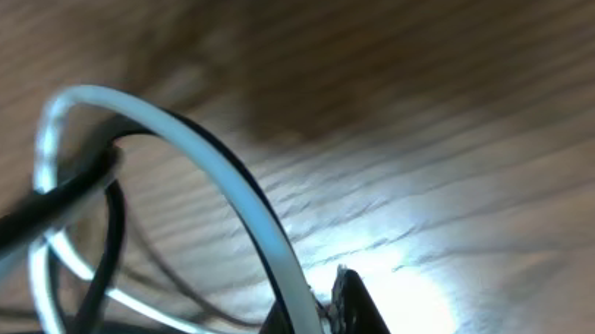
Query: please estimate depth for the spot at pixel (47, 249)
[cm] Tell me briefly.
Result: Roughly 15.1 centimetres from the viewpoint.
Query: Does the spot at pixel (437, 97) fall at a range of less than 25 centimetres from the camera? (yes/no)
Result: yes
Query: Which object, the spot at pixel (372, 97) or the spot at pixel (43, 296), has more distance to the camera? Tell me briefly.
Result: The spot at pixel (43, 296) lies farther out.
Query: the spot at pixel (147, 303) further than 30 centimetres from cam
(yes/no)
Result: no
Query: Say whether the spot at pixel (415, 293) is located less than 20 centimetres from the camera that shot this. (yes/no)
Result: yes
